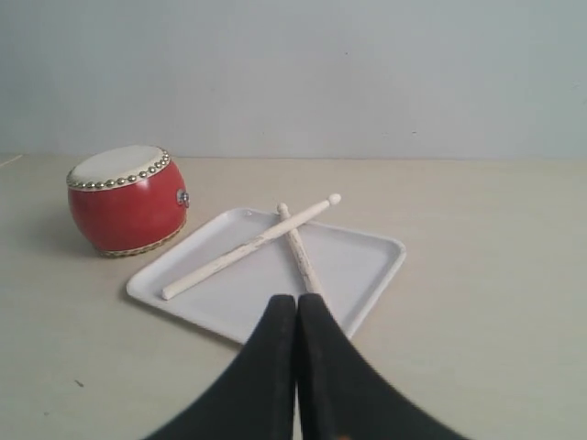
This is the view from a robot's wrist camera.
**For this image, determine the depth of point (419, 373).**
0.350 m or so.

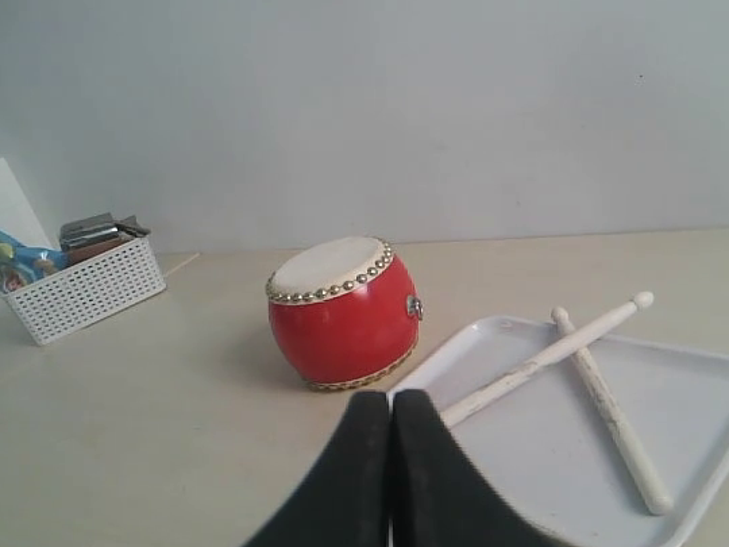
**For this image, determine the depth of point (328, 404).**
0.610 m or so.

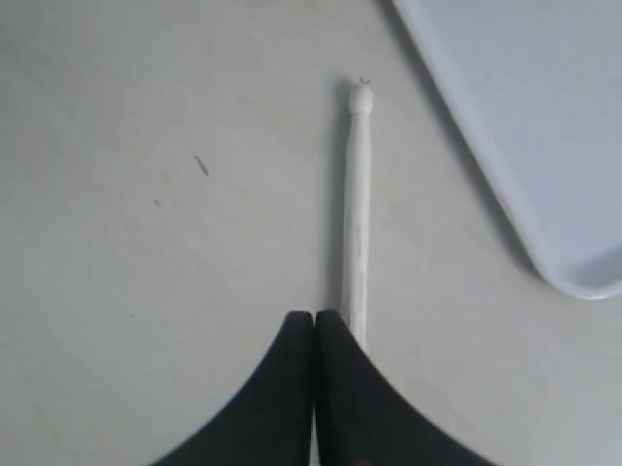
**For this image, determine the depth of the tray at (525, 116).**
0.294 m or so.

